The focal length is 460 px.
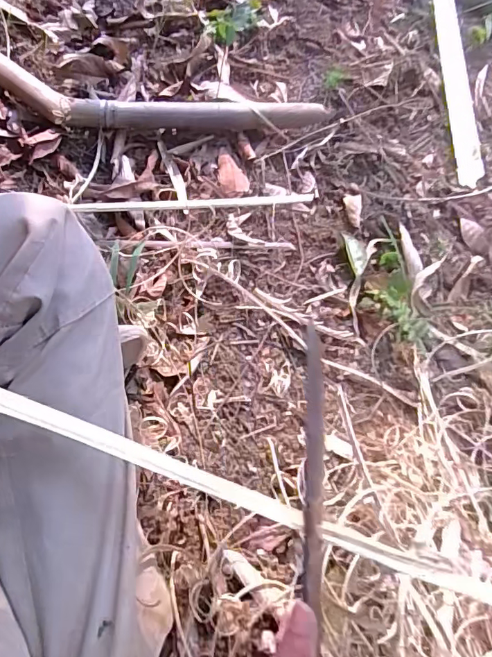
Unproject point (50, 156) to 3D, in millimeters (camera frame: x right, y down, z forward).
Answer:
(-303, -269, 617)

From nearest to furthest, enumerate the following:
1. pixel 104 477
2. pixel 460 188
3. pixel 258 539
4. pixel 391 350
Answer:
pixel 104 477 < pixel 258 539 < pixel 391 350 < pixel 460 188

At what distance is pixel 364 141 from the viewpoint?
2.545ft

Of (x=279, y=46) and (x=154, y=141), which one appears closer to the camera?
(x=154, y=141)

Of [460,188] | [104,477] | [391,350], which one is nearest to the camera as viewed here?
[104,477]

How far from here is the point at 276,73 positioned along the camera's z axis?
2.655 feet

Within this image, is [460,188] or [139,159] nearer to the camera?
[139,159]

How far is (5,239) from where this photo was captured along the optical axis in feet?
0.991

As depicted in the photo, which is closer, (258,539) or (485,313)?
(258,539)

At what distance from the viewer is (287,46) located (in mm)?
834

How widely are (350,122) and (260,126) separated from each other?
0.527 feet

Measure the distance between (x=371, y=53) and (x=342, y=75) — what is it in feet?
0.340

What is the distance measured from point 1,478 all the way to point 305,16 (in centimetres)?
96.4

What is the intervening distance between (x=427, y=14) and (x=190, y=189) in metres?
0.726

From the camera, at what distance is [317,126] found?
0.755 meters

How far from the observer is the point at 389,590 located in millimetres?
515

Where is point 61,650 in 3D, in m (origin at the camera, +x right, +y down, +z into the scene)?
(-0.140, 0.222, 0.350)

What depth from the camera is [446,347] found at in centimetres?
65.2

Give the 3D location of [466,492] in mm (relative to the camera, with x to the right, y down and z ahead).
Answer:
(206, 152, 575)

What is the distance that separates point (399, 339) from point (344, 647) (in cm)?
32.6

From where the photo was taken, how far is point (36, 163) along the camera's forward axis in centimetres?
59.0

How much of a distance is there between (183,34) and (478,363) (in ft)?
2.351

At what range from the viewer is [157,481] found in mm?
488
